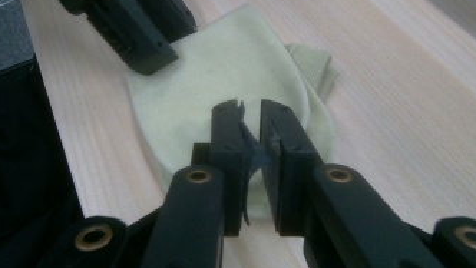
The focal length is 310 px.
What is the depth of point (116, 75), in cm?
17.4
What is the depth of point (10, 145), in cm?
24.0
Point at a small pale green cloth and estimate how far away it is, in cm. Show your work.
Location: (234, 65)
Edges: (134, 107), (334, 76)
Size in the image = sqrt((334 - 134)**2 + (107 - 76)**2) = 202 px
True size ~ 10.4 cm
Depth = focal length * true size / size in the image = 310 * 10.4 / 202 = 16.0 cm
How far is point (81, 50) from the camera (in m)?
0.185
